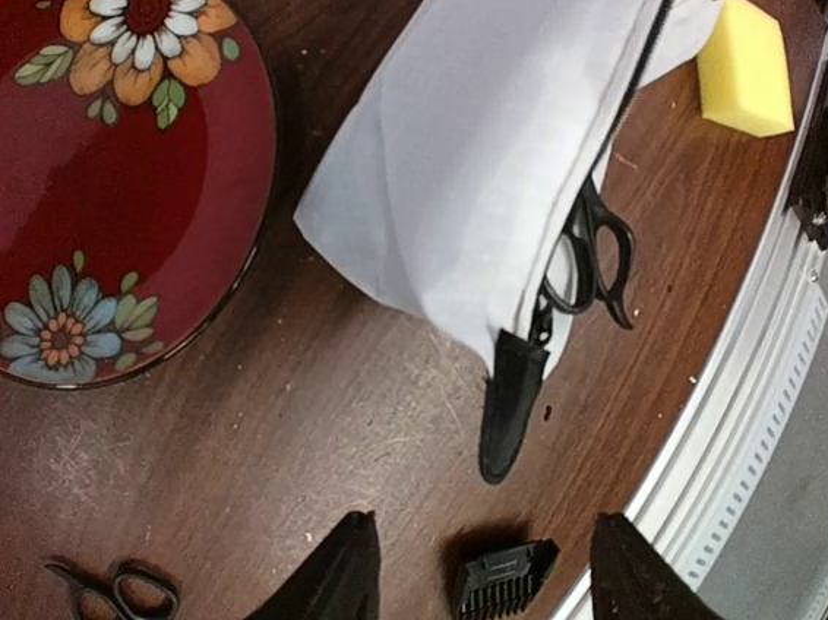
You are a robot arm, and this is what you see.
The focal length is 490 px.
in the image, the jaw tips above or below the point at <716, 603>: above
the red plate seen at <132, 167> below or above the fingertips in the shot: above
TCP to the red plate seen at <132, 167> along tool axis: 8cm
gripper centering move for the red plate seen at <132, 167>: left by 13cm and up by 7cm
